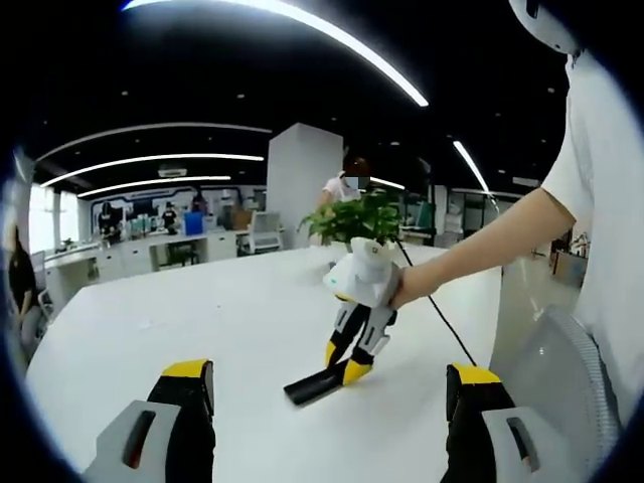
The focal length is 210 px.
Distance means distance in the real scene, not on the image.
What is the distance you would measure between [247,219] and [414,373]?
259.4cm

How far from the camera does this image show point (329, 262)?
102.2 cm

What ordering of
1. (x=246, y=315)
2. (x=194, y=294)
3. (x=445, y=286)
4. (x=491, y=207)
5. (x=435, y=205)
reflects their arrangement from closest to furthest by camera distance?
(x=246, y=315), (x=194, y=294), (x=445, y=286), (x=435, y=205), (x=491, y=207)

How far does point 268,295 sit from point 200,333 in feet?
0.842

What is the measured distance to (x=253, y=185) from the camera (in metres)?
4.424

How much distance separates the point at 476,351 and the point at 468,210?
4930 mm

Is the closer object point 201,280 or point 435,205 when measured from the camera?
point 201,280

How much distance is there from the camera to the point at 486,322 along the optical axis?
16.78 inches

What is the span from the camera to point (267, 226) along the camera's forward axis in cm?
247.8

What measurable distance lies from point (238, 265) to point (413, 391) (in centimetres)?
89.7

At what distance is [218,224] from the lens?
257.4 centimetres

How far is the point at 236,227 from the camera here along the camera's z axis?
2.524m

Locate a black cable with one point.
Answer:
[444,320]

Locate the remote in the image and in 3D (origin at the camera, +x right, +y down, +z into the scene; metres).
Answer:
[315,385], at (-0.025, 0.181, 0.262)

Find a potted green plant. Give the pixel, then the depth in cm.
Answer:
(357, 215), 70.5 cm

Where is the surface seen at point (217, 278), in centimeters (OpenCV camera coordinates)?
(-44.6, 7.9, 73.7)

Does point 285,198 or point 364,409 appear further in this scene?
point 285,198

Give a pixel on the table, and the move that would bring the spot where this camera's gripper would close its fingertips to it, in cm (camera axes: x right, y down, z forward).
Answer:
(201,312), offset (-34.3, 9.3, 34.7)

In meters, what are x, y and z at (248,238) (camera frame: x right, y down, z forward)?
(-1.033, -0.230, 2.437)

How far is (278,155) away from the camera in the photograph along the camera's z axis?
272.8cm

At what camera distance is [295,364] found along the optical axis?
327mm
